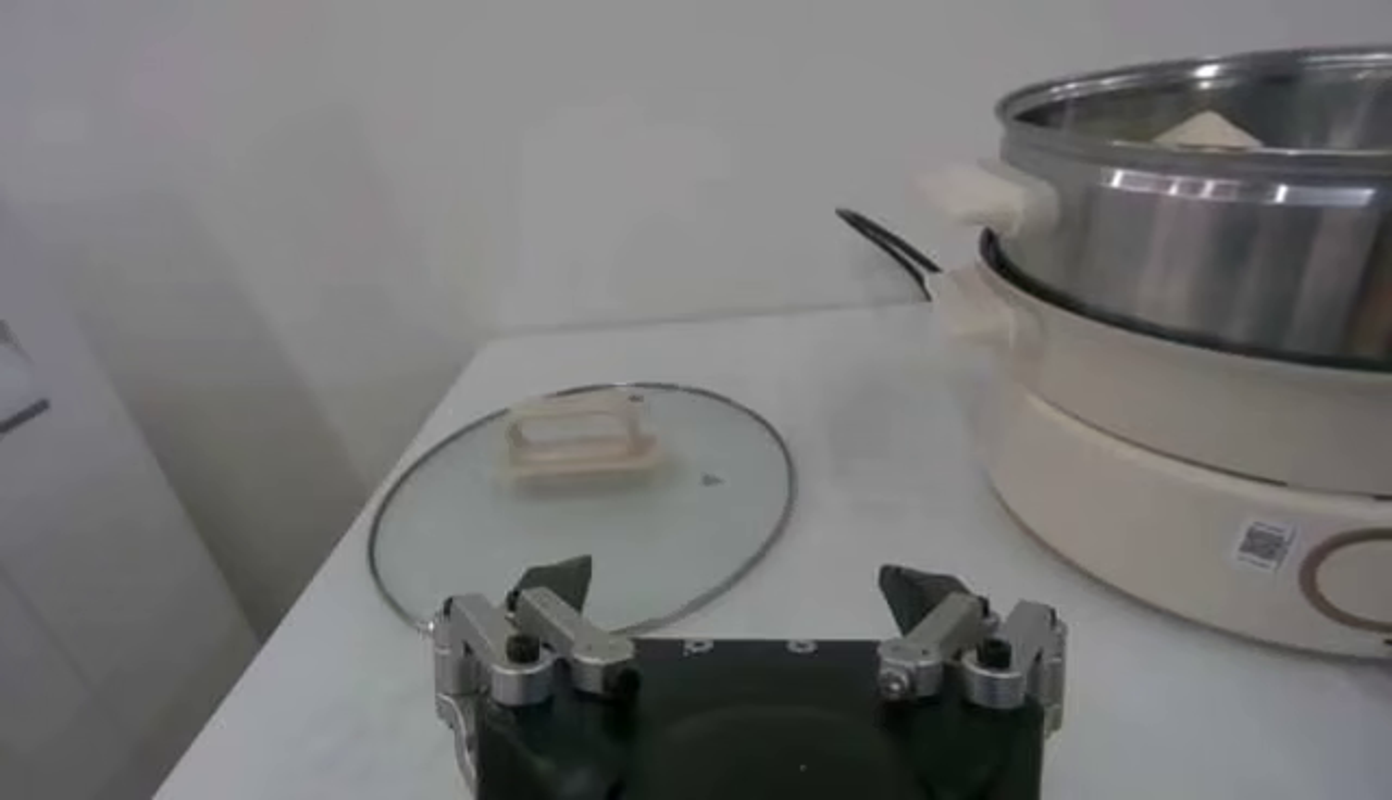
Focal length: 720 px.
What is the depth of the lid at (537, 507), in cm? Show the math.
Real size: about 28.2 cm
Edge pixels: (379, 507), (790, 507)
Size in the image = 790 - 379 = 411 px
Distance = focal length * real size / size in the image = 720 * 28.2 / 411 = 49.4 cm
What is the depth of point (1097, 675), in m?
0.323
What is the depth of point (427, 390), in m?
0.762
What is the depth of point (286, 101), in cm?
62.3
